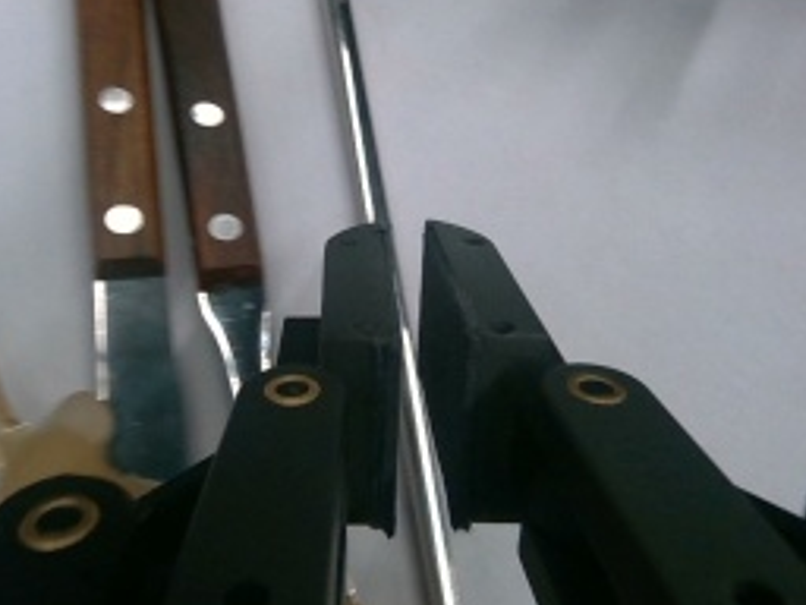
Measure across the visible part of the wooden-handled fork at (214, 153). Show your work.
Actual span ~ 1.3 cm
Edge pixels: (181, 158), (243, 149)
Span in the image = sqrt((243 - 181)**2 + (158 - 149)**2) = 63 px
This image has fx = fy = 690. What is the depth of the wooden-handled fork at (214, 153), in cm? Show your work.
Distance = focal length * actual span / span in the image = 690 * 1.3 / 63 = 14.2 cm
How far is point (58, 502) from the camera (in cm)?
5.8
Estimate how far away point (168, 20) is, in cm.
15.4
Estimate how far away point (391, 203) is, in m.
0.15
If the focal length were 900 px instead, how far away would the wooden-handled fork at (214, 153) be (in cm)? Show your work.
Distance = focal length * actual span / span in the image = 900 * 1.3 / 63 = 18.6 cm
